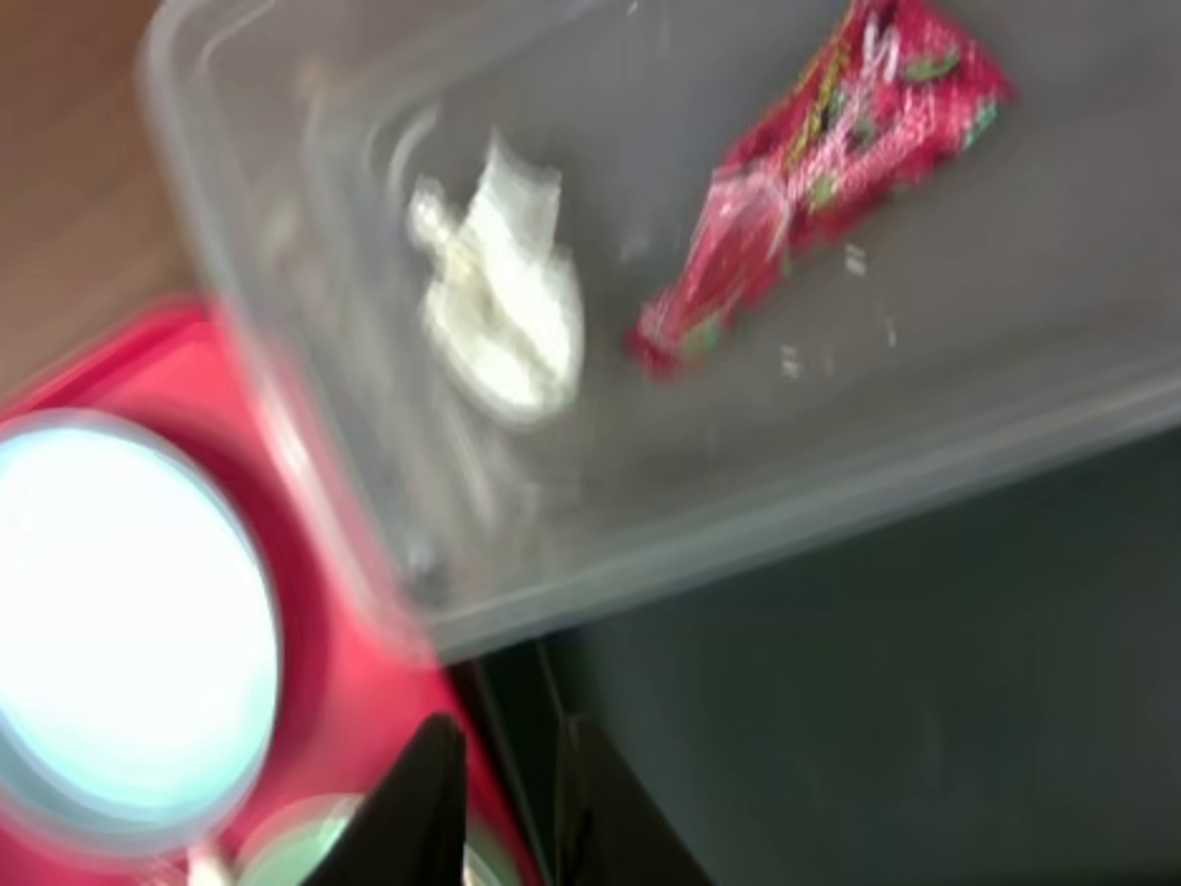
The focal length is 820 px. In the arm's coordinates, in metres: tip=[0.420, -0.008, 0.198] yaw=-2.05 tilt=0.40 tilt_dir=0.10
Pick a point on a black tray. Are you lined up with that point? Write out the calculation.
Black tray: pixel (973, 713)
Going straight down, the gripper lands at: (640, 498)
Offset right in the picture ≈ 0.113 m
Offset up in the picture ≈ -0.068 m
Picture right, in the arm's axes = (cos(yaw), sin(yaw)) = (cos(-2.05), sin(-2.05)) = (-0.461, -0.887)
Picture up, in the arm's axes = (-sin(yaw), cos(yaw)) = (0.887, -0.461)
Move = offset right · picture right + offset up · picture up = 0.113 · (-0.461, -0.887) + (-0.068) · (0.887, -0.461) = (-0.112, -0.069) m
Goal = tip + move = (0.420, -0.008) + (-0.112, -0.069) = (0.308, -0.077) m
Distance to move = √((-0.112)² + (-0.069)²) = 0.132 m
Lined up (within 0.02 m)? 0.132 ≥ 0.02, so no
